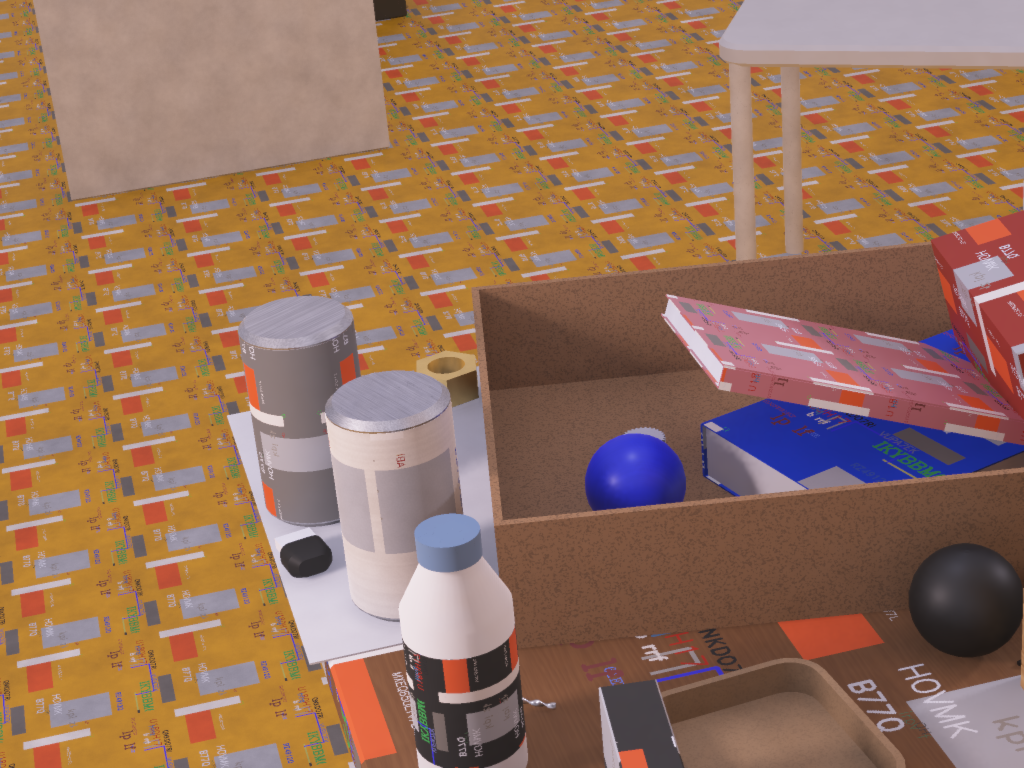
Operator: Pick the farther one: the ball near (966, 600) or the nut near (453, 374). Tell me briefly.
Robot: the nut
Operator: dist the nut near (453, 374) to pixel (167, 257)? Answer in m. Tell me briefly.
Robot: It's about 2.151 m.
Operator: Please tell me the depth of the can near (390, 478) as seen from the camera. Answer in m. Tell me briefly.
Robot: Approximately 1.057 m.
Operator: Find the depth of pixel (167, 257). Answer in m. Tell me briefly.
Robot: Depth: 3.393 m.
Operator: Find the distance between pixel (1023, 257) and the camera. Answer in m. Tell me briefly.
Robot: 1.171 m or so.
Operator: closest to cam between pixel (248, 486) and pixel (985, 428)? Tell me briefly.
Robot: Pixel (985, 428) is the nearer one.
